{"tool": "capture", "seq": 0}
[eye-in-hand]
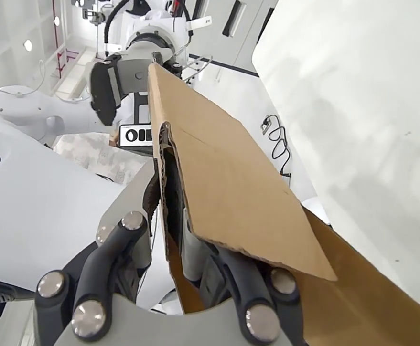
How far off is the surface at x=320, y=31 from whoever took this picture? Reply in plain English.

I'd say 15.9 inches.

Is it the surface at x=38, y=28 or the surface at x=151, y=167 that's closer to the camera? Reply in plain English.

That would be the surface at x=151, y=167.

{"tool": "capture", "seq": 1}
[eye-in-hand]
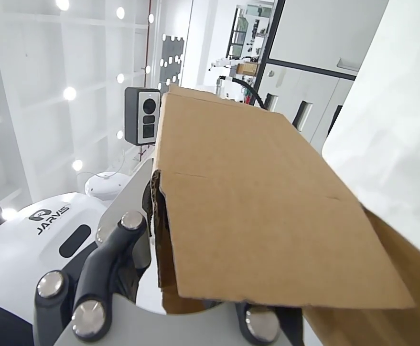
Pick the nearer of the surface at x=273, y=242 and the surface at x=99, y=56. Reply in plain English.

The surface at x=273, y=242 is nearer.

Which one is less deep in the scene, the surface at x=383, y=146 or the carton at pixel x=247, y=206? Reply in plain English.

The closer one is the carton at pixel x=247, y=206.

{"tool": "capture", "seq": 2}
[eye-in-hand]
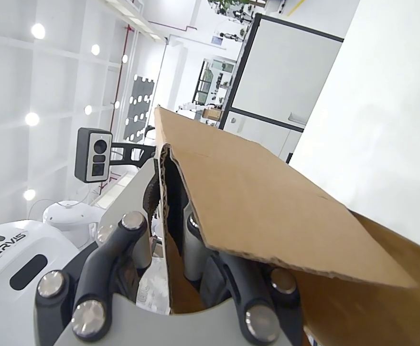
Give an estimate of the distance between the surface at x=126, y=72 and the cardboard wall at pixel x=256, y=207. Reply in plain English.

Looks like 289.5 inches.

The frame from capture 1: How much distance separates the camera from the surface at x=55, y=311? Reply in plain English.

I'd say 2.4 inches.

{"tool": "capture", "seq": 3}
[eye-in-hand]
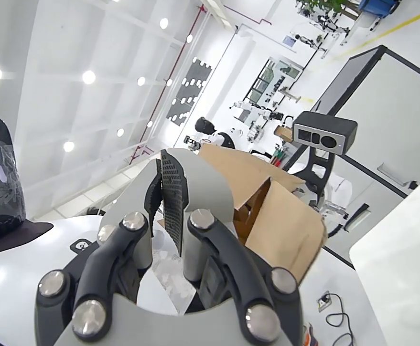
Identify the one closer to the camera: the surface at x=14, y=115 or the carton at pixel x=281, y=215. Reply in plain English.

The carton at pixel x=281, y=215 is closer.

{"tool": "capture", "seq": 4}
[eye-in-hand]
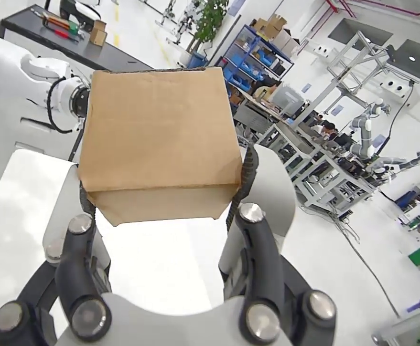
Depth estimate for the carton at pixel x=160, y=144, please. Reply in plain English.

Close to 4.4 inches.

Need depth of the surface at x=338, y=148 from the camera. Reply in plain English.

162.6 inches or so.

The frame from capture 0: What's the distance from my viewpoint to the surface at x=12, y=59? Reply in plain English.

Roughly 154.6 inches.

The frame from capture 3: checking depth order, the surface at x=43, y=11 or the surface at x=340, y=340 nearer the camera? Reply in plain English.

Pretty sure it's the surface at x=340, y=340.

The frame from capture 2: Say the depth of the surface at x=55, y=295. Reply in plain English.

I'd say 2.5 inches.

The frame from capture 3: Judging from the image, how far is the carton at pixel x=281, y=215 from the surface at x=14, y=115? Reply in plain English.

Around 180.9 inches, point to point.

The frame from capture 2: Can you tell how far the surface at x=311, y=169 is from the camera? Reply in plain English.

Maybe 23.4 inches.

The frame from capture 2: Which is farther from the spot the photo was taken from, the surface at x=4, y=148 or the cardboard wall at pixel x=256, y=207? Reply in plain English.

the surface at x=4, y=148

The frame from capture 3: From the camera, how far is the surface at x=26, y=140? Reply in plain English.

It's 143.8 inches away.

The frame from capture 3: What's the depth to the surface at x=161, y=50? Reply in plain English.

It's roughly 223.7 inches from the lens.

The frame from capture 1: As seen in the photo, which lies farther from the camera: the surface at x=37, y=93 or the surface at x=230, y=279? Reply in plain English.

The farther one is the surface at x=37, y=93.

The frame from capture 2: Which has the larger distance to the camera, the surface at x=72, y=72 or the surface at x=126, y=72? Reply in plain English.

The surface at x=126, y=72 sits farther back.

